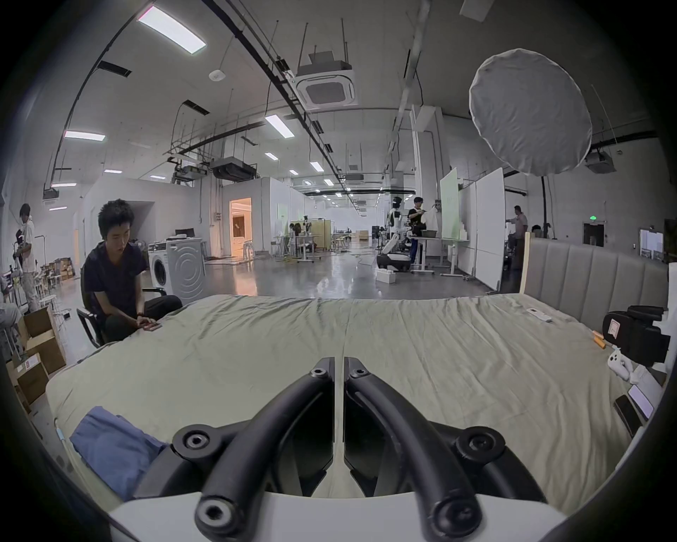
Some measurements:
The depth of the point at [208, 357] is 48.5 centimetres.
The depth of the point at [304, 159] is 705.5 centimetres.
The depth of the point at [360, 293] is 281.4 centimetres.
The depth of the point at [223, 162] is 528.1 centimetres.
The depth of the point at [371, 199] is 691.9 centimetres.
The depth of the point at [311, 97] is 258.4 centimetres.
